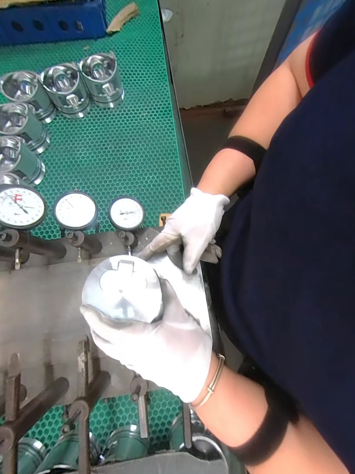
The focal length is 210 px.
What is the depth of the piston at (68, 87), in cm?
54.1
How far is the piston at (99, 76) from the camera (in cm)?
55.1
